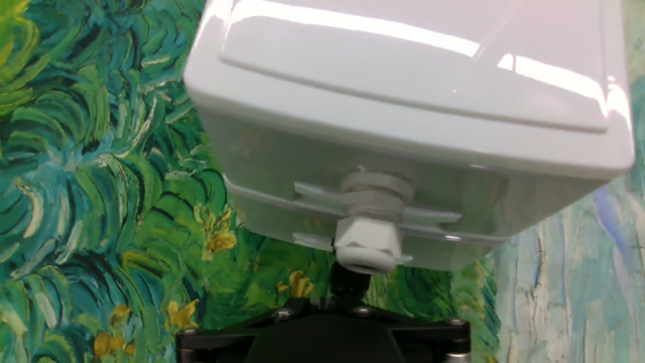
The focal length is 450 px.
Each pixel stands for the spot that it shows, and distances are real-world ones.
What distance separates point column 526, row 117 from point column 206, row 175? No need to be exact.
approximately 26 cm

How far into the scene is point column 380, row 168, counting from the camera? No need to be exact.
approximately 19 cm

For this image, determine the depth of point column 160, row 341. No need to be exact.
approximately 32 cm

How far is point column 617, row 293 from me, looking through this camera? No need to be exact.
approximately 36 cm

